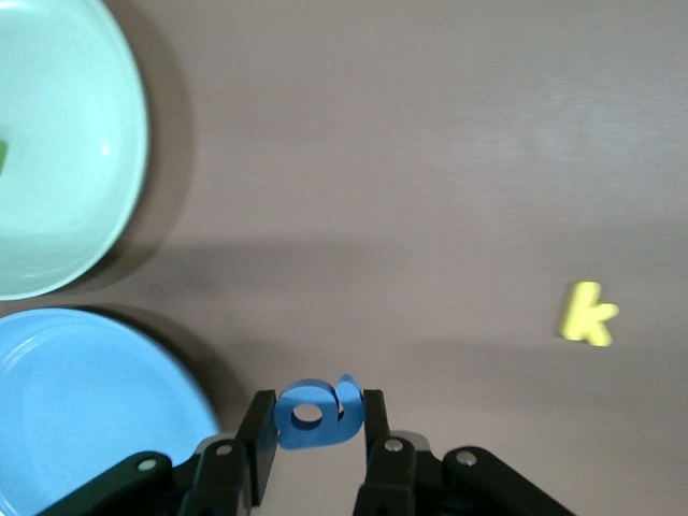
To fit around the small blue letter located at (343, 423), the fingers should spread 32mm.
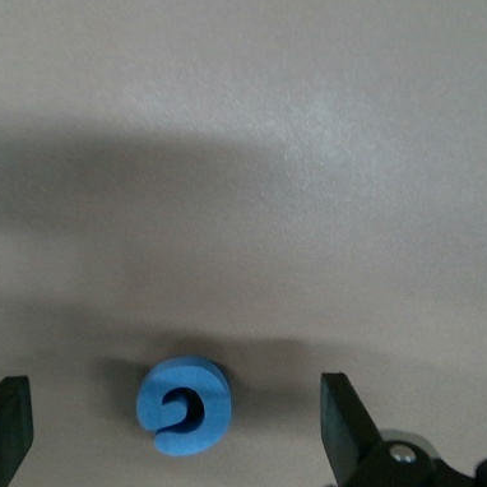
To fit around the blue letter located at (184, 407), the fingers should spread 32mm.
